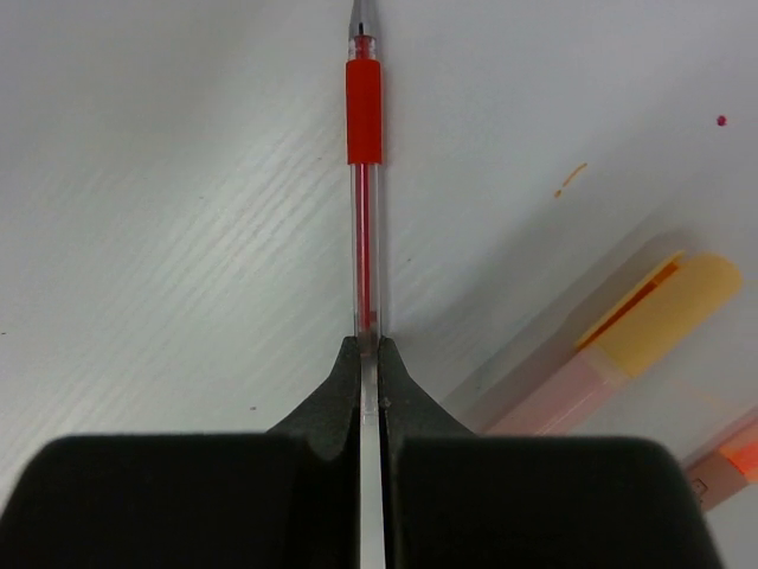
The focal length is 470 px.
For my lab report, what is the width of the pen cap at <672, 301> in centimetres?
1.8 cm
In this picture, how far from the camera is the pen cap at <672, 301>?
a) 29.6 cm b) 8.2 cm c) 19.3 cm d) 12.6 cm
d) 12.6 cm
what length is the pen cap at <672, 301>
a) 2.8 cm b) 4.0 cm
b) 4.0 cm
